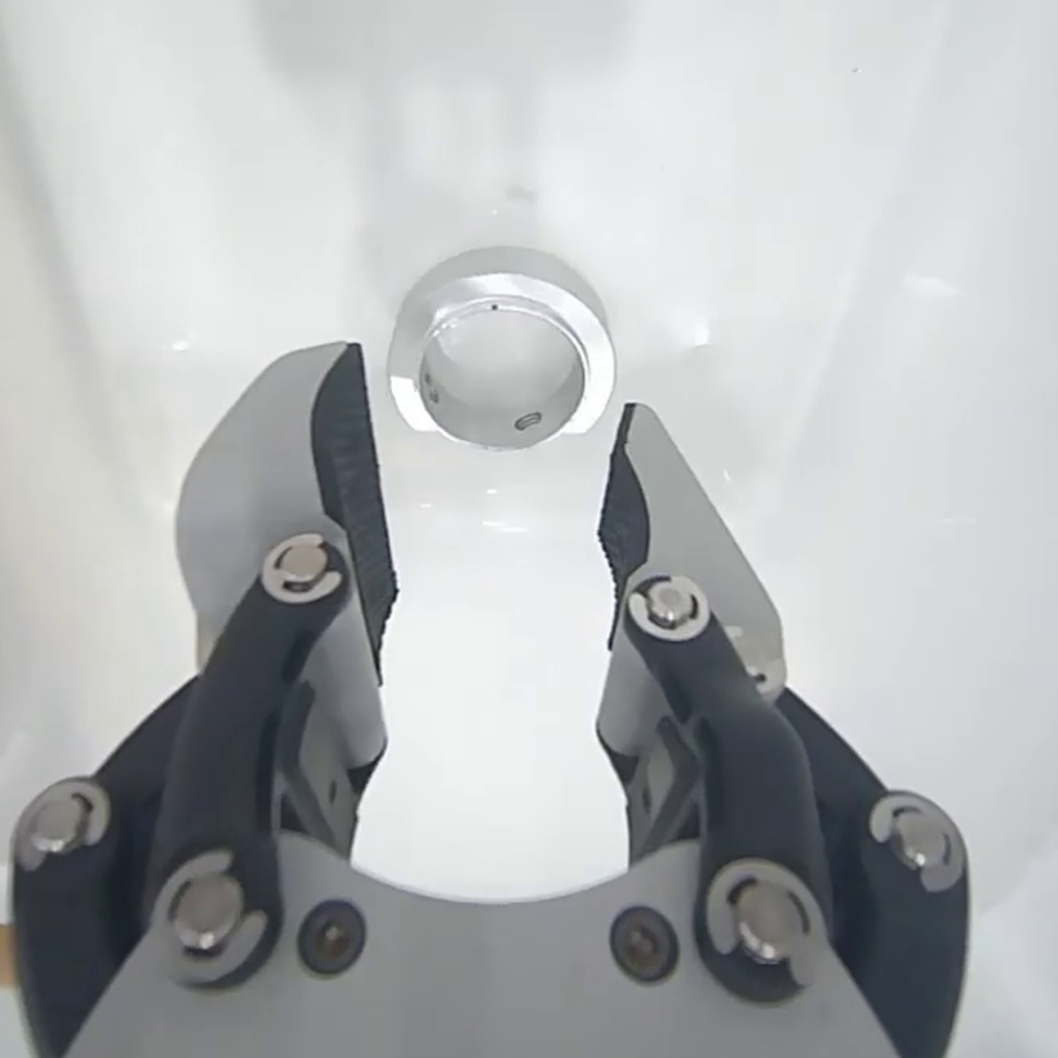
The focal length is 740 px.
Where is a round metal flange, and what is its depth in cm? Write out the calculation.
Location: (500, 357)
Opposite edges: (389, 348), (612, 348)
Size in pixels = 612 - 389 = 223 px
True size ~ 4.8 cm
Distance = focal length * true size / size in pixels = 740 * 4.8 / 223 = 15.9 cm
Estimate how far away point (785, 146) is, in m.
0.144
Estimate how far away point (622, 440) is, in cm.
12.3
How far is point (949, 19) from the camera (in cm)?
13.1
